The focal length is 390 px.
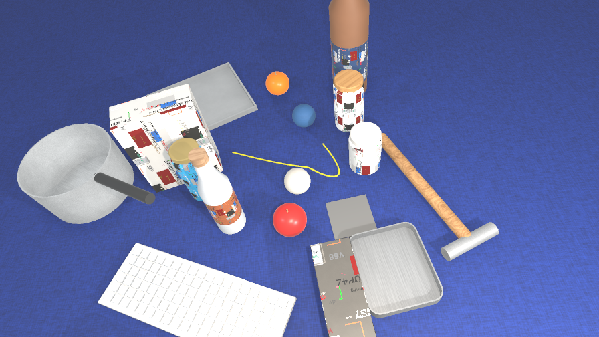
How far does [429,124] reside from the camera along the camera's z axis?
0.925 m

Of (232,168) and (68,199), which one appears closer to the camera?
(68,199)

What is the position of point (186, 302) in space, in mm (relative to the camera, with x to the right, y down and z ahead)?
(-207, 247, 718)

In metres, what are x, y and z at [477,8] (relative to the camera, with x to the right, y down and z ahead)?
(0.534, -0.480, 1.169)

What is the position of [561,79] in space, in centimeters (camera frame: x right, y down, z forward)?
(64.6, -21.8, 96.0)

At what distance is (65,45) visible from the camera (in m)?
1.305

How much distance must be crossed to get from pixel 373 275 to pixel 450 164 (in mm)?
313

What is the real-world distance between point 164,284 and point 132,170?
1.065 feet

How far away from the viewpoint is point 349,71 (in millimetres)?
851

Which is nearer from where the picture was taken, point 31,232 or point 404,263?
point 404,263

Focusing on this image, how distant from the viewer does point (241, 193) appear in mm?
868

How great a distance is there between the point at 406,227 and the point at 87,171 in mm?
759

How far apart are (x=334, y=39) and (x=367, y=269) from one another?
506 mm

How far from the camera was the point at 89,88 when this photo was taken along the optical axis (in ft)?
3.780

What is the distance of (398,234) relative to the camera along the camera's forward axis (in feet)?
2.509

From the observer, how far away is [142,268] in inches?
30.39

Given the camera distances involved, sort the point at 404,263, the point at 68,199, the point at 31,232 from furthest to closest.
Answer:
the point at 31,232, the point at 68,199, the point at 404,263

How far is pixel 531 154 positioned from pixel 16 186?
1204 millimetres

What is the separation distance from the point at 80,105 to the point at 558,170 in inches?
47.79

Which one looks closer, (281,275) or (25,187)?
(281,275)

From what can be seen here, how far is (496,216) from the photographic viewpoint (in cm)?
76.7

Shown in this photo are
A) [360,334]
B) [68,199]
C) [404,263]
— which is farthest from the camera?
[68,199]

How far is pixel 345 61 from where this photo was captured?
911 mm
